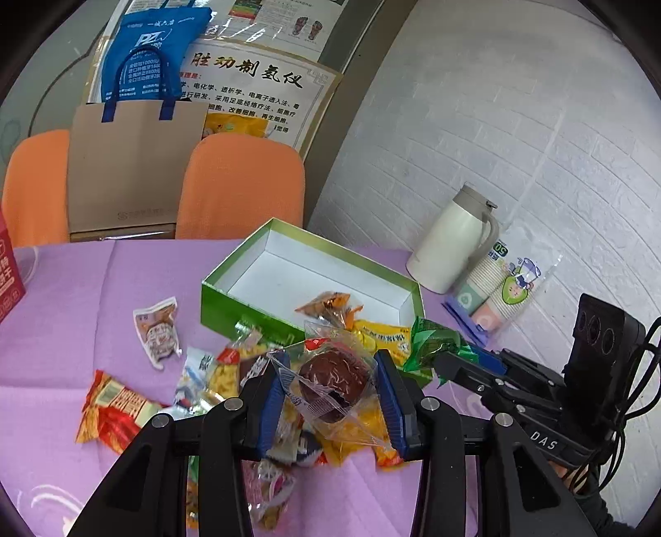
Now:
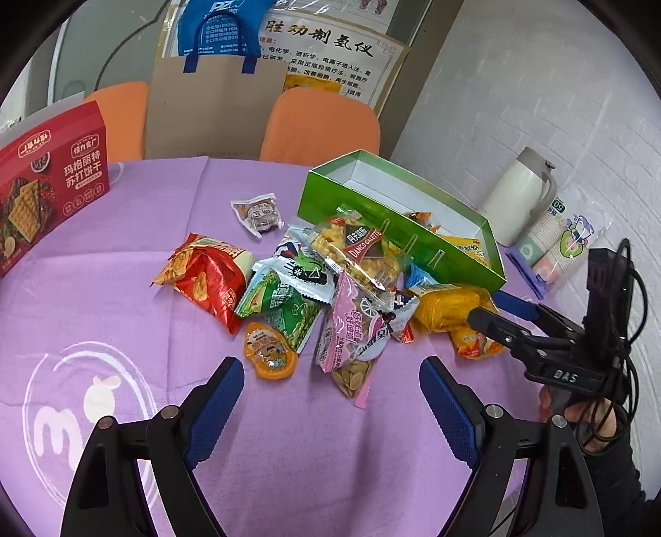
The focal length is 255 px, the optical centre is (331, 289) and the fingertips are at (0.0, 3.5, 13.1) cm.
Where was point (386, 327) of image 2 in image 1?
[291, 476]
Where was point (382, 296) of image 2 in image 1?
[283, 447]
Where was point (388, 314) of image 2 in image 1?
[291, 465]
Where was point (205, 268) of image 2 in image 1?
[112, 434]
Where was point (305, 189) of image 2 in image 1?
[202, 299]
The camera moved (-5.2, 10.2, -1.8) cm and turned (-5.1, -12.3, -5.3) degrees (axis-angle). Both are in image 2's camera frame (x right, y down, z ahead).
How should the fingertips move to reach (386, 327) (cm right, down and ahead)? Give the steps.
Same point in image 1: (291, 476)
Lens distortion: too large to triangulate
Estimated depth: about 19.4 cm
Right of the camera = (x - centre x) * depth / focal length = (386 - 331) * 19.4 / 255 = 4.2 cm
Down from the camera = (y - centre y) * depth / focal length = (327 - 289) * 19.4 / 255 = 2.9 cm
From the fingertips = (right, down, depth) - fingertips = (4.2, 2.9, 19.4) - (0.0, 3.5, 13.1) = (4.2, -0.6, 6.3) cm
Between the fingers? no
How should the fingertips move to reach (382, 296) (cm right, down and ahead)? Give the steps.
Same point in image 1: (283, 447)
Lens distortion: too large to triangulate
Estimated depth: about 21.0 cm
Right of the camera = (x - centre x) * depth / focal length = (382 - 331) * 21.0 / 255 = 4.2 cm
Down from the camera = (y - centre y) * depth / focal length = (296 - 289) * 21.0 / 255 = 0.6 cm
From the fingertips = (right, down, depth) - fingertips = (4.2, 0.6, 21.0) - (0.0, 3.5, 13.1) = (4.2, -2.9, 7.9) cm
Between the fingers? no
